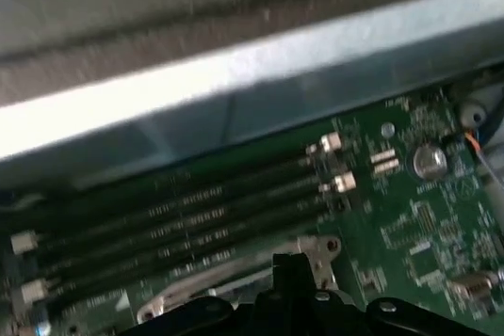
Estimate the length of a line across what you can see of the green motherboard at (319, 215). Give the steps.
Real size ≈ 25.2 cm
Opposite edges: (3, 215), (493, 215)
Size in the image = 493 - 3 = 490 px
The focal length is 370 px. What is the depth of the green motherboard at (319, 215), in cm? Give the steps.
Distance = focal length × real size / size in the image = 370 × 25.2 / 490 = 19.0 cm
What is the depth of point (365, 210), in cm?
19.7
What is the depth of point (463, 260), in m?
0.20
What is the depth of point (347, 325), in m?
0.09
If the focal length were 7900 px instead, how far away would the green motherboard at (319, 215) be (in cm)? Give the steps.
Distance = focal length × real size / size in the image = 7900 × 25.2 / 490 = 406.3 cm
